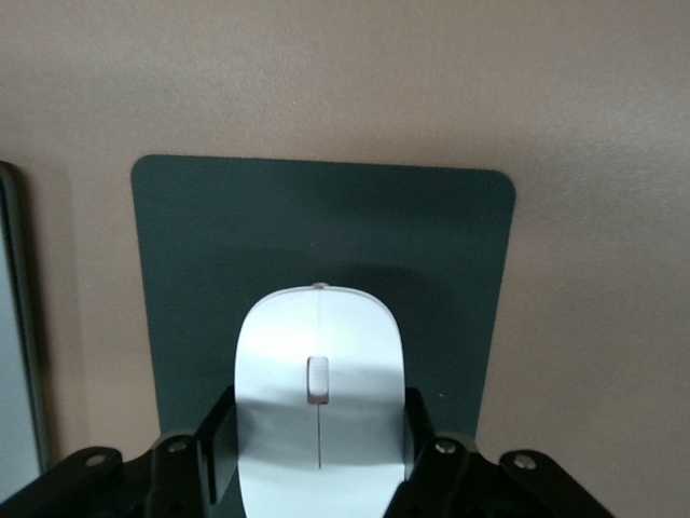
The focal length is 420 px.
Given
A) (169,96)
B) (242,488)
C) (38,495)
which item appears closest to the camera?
(38,495)

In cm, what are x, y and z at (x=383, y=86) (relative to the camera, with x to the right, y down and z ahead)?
(1.4, -7.0, 16.4)

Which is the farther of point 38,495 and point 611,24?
point 611,24

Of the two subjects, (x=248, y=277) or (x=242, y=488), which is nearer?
(x=242, y=488)

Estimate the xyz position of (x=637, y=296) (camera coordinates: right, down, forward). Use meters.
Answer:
(0.129, 0.015, 0.185)

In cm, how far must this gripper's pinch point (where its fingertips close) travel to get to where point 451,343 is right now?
7.0

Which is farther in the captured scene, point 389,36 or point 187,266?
point 187,266

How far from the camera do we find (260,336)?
136 mm

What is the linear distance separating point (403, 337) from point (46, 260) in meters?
0.170

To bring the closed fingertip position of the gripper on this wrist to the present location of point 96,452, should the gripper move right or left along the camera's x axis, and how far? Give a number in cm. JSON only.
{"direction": "left", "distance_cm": 5.5}

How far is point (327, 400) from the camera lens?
5.29 inches

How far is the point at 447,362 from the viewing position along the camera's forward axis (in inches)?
7.78

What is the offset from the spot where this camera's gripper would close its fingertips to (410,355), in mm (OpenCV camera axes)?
(39, -19, 33)

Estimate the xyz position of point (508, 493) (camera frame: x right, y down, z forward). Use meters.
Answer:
(0.039, 0.057, 0.102)

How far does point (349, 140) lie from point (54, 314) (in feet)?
0.542

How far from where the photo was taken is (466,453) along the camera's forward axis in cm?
11.2

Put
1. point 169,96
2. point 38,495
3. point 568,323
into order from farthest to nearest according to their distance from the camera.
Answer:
point 568,323 → point 169,96 → point 38,495

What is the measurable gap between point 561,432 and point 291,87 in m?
0.205

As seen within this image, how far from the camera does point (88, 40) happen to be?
0.165m

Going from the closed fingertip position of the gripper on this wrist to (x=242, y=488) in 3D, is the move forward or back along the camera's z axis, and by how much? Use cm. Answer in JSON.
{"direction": "back", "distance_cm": 2.5}

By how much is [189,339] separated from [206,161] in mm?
85

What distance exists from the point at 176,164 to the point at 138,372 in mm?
108

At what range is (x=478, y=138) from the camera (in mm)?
168

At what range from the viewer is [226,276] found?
190mm

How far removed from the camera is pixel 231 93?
0.550 ft

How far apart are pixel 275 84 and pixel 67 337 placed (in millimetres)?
159

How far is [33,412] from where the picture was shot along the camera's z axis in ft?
0.685
